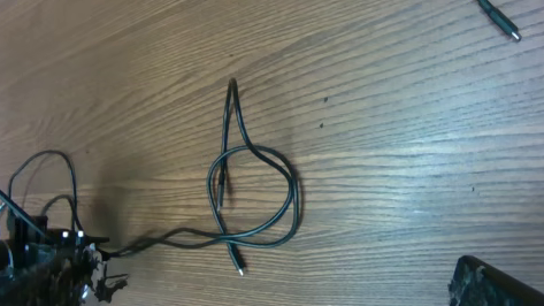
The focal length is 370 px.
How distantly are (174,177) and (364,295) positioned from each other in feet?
0.838

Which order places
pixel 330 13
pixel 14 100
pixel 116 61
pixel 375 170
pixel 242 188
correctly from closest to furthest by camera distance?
pixel 375 170 → pixel 330 13 → pixel 242 188 → pixel 116 61 → pixel 14 100

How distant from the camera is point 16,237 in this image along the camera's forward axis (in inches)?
15.75

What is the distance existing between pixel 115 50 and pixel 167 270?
31.5cm

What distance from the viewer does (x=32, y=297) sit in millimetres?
74

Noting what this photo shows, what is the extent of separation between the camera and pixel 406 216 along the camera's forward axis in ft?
1.057

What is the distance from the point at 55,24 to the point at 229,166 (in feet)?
1.429

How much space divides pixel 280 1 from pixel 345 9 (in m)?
0.077

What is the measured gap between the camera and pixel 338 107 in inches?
14.03

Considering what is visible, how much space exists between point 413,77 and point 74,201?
0.503 m

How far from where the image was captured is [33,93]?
63.5cm

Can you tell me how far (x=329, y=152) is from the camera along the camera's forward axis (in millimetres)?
359

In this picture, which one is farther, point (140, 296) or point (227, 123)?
point (140, 296)

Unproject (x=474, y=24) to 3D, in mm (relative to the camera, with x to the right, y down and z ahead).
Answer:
(166, -105, 299)

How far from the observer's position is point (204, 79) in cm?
44.2

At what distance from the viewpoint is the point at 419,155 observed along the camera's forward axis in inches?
12.54

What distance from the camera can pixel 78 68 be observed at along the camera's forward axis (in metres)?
0.572

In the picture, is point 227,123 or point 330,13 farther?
point 227,123

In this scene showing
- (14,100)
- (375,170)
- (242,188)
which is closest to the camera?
(375,170)

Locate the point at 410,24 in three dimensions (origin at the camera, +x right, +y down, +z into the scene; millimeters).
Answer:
(122, -114, 325)

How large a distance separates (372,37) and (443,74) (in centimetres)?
7.3

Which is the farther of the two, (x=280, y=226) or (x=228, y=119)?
(x=228, y=119)

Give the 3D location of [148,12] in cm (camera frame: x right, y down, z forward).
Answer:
(-16.7, -19.1, 49.6)
